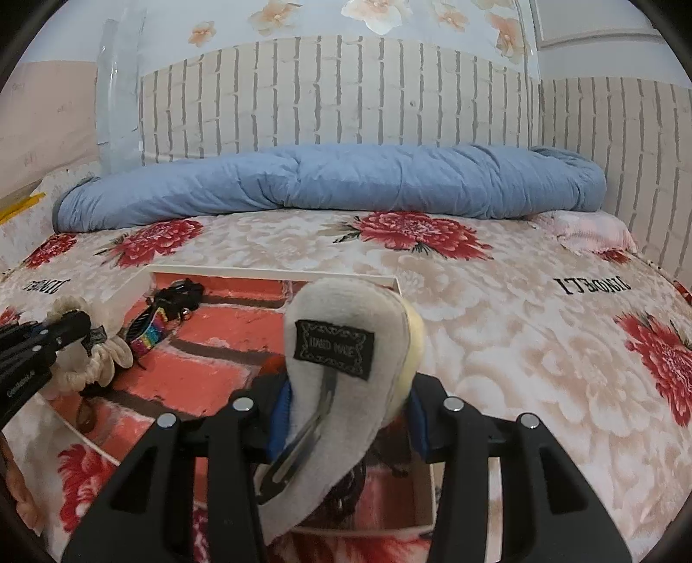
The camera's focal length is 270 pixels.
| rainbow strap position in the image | (149, 333) |
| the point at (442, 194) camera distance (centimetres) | 58.5 |
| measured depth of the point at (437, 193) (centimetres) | 58.5 |
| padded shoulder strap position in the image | not in view |
